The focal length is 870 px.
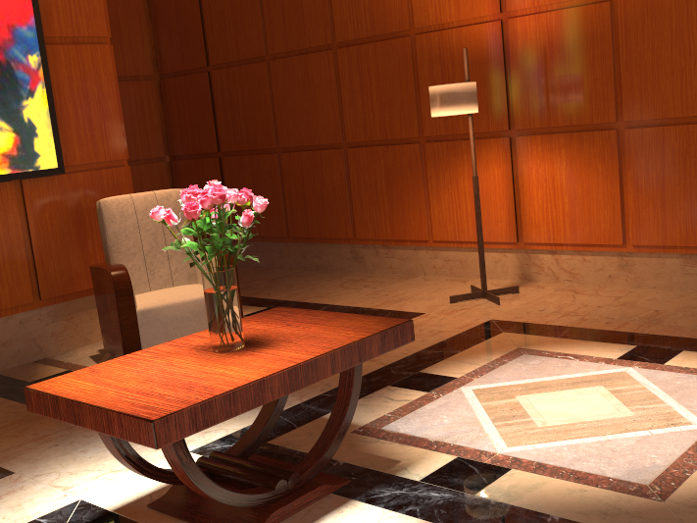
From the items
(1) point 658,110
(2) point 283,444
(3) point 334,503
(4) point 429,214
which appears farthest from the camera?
(4) point 429,214

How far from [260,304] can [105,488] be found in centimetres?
316

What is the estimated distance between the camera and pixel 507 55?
5.99m

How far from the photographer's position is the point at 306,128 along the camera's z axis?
291 inches

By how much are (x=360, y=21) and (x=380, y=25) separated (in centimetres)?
21

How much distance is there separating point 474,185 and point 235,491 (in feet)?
11.0

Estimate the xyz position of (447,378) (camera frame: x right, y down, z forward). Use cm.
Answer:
(48, 57, 422)

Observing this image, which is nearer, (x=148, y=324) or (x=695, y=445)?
(x=695, y=445)

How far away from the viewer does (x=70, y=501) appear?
3.25 metres

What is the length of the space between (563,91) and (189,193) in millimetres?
3509

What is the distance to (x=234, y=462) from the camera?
3176 millimetres

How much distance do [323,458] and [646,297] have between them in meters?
3.05

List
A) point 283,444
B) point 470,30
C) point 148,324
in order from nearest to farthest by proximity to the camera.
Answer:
1. point 283,444
2. point 148,324
3. point 470,30

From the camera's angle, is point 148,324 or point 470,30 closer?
point 148,324

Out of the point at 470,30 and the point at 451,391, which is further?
the point at 470,30

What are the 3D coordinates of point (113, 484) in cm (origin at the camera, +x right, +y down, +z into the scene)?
(-91, 86, 337)

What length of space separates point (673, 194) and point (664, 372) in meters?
1.78

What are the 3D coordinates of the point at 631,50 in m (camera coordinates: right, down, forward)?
(1.77, -1.31, 5.38)

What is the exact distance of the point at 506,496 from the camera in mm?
2899

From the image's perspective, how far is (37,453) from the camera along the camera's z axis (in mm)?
3796

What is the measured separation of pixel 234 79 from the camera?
788 cm

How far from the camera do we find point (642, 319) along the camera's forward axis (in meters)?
4.91

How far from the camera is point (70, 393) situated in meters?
2.74
